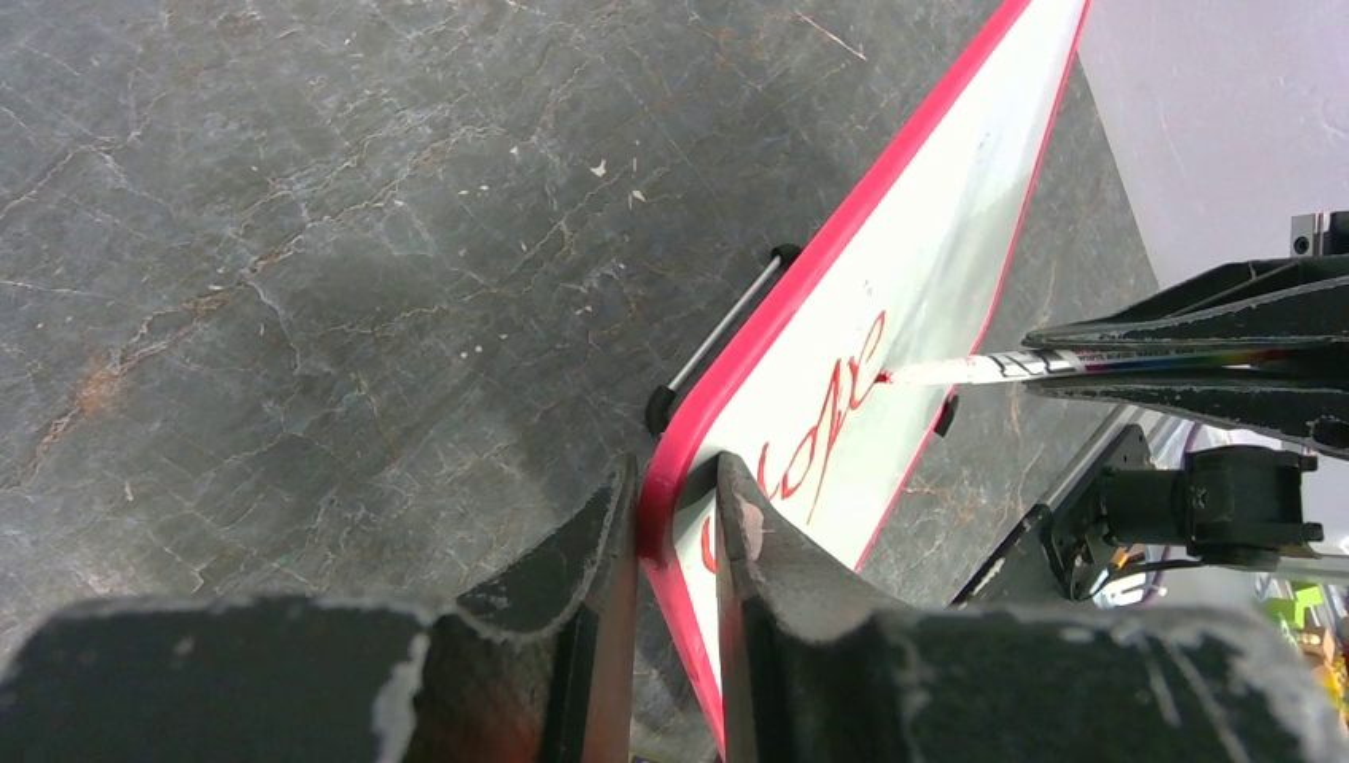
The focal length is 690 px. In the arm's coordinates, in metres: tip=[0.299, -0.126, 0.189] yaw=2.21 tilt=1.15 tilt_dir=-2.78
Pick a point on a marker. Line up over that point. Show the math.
Marker: at (1033, 364)
Where the gripper would land: (461, 492)
Offset right in the image: about 0.144 m
Offset up in the image: about 0.040 m
Image right, in the arm's axes = (cos(yaw), sin(yaw)) = (cos(2.21), sin(2.21)) = (-0.597, 0.803)
Image up, in the arm's axes = (-sin(yaw), cos(yaw)) = (-0.803, -0.597)
Move = offset right * image right + offset up * image up = 0.144 * (-0.597, 0.803) + 0.040 * (-0.803, -0.597) = (-0.118, 0.092) m
Goal = tip + move = (0.299, -0.126) + (-0.118, 0.092) = (0.181, -0.034) m
Length of the move = sqrt((-0.118)^2 + 0.092^2) = 0.150 m
Lined up to begin with (within 0.02 m)? 0.150 >= 0.02, so no
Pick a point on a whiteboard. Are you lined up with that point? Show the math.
Whiteboard: at (883, 298)
Where the gripper would land: (461, 492)
Offset right in the image: about 0.081 m
Offset up in the image: about 0.055 m
Image right, in the arm's axes = (cos(yaw), sin(yaw)) = (cos(2.21), sin(2.21)) = (-0.597, 0.803)
Image up, in the arm's axes = (-sin(yaw), cos(yaw)) = (-0.803, -0.597)
Move = offset right * image right + offset up * image up = 0.081 * (-0.597, 0.803) + 0.055 * (-0.803, -0.597) = (-0.093, 0.032) m
Goal = tip + move = (0.299, -0.126) + (-0.093, 0.032) = (0.206, -0.094) m
Length of the move = sqrt((-0.093)^2 + 0.032^2) = 0.098 m
Lined up (within 0.02 m)? 0.098 >= 0.02, so no
